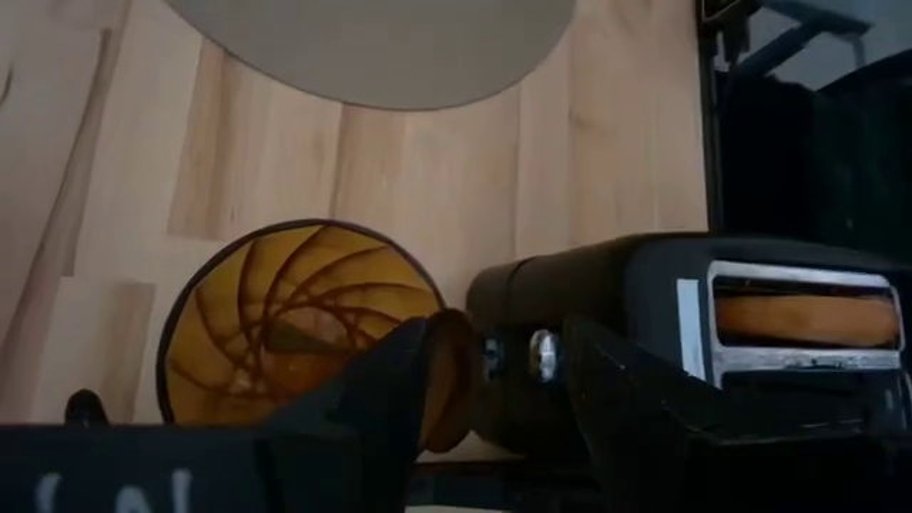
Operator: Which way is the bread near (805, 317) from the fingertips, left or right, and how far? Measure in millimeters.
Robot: 159 mm right
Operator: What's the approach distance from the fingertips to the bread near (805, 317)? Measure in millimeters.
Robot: About 104 mm
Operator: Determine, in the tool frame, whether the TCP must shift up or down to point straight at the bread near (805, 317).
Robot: Down
